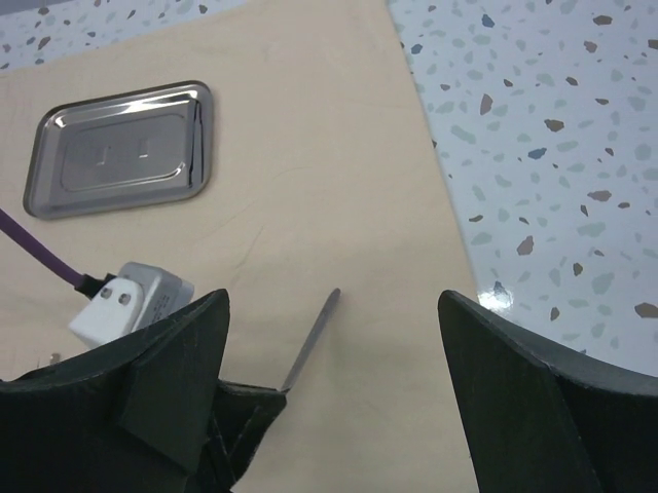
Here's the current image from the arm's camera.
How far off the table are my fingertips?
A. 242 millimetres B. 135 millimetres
A
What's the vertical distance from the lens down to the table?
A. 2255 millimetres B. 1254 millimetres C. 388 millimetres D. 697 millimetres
C
